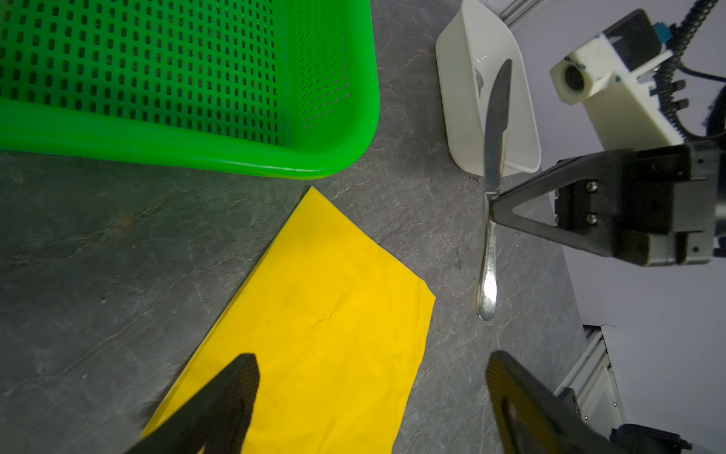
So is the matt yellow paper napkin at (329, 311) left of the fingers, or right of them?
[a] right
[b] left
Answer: [b]
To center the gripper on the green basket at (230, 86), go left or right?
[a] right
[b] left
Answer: [b]
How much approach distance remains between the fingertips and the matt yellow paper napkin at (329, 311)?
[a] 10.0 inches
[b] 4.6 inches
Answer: [b]
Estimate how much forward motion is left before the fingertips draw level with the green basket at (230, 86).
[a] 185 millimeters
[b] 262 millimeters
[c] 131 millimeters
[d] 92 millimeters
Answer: [a]
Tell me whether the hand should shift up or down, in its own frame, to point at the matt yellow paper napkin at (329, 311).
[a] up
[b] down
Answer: [b]
